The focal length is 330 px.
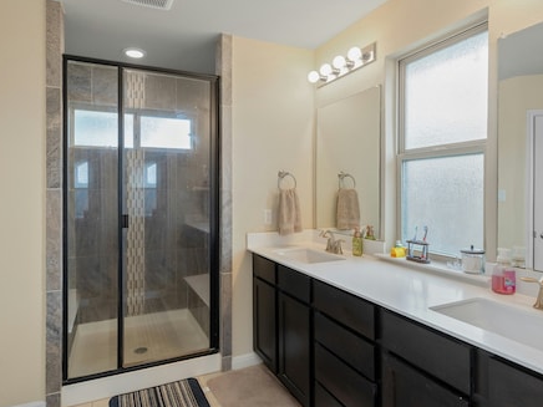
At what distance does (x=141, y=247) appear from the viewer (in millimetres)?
2279

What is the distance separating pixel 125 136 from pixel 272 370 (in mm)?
1913

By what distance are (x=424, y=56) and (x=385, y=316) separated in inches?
63.9

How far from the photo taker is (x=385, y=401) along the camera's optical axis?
4.52 feet

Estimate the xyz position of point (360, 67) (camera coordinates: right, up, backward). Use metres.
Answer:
(0.62, 0.97, -2.40)

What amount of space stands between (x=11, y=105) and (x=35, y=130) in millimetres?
177

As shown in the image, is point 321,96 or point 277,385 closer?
point 277,385

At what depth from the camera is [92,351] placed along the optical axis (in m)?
2.15

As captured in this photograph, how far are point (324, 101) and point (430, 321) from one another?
79.4 inches

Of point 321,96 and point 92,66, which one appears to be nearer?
point 92,66

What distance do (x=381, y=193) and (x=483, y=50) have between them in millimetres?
943

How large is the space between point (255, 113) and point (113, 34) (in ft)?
3.93

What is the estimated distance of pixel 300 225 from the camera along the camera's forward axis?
2675 millimetres

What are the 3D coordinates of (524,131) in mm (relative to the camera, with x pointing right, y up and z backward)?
(1091, 314, -1510)

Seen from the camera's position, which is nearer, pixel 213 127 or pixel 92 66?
pixel 92 66

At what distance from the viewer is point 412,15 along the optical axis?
1.99m

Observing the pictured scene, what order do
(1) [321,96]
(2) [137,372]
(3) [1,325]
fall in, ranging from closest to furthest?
(3) [1,325] → (2) [137,372] → (1) [321,96]

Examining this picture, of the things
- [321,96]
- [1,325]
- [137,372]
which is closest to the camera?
[1,325]

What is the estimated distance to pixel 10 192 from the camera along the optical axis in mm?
1780

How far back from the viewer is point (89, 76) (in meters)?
2.05

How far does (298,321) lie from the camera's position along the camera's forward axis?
6.41 ft

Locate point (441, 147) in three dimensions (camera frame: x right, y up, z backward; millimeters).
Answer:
(971, 324, -1971)

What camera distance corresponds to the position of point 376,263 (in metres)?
2.13
